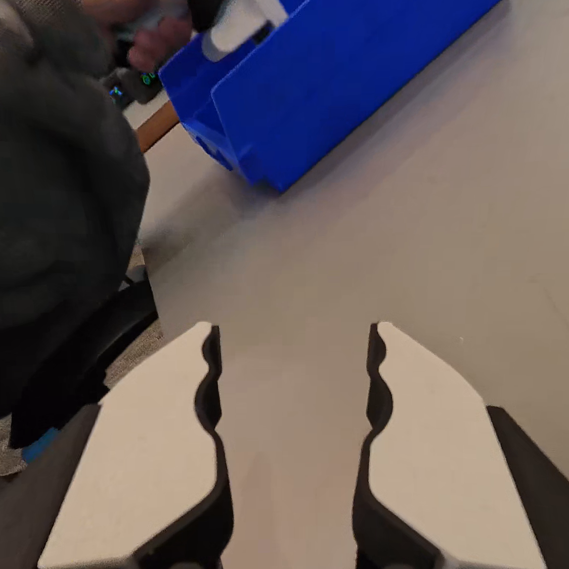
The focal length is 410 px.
Do you think pixel column 241, row 447 or pixel column 283, row 30 is closer to the camera?
A: pixel column 241, row 447
B: pixel column 283, row 30
A: pixel column 241, row 447
Looking at this photo, what's the depth of pixel column 259, row 202?
A: 20.9 cm
B: 41.1 cm
C: 80.8 cm
B: 41.1 cm
How far is pixel column 38, row 121 from me, looking through this camera?
A: 11.9 cm
B: 51.3 cm
C: 19.3 cm
D: 31.5 cm
D: 31.5 cm
When you look at this photo, can you tell me which of the two, pixel column 560, row 347 or pixel column 271, row 152, is positioned farther away from the camera that took it?
A: pixel column 560, row 347
B: pixel column 271, row 152
B: pixel column 271, row 152
So how far away from us is pixel column 114, row 536 in this picture?
A: 3.8 cm
B: 9.2 cm
C: 14.3 cm
D: 5.9 cm
D: 5.9 cm
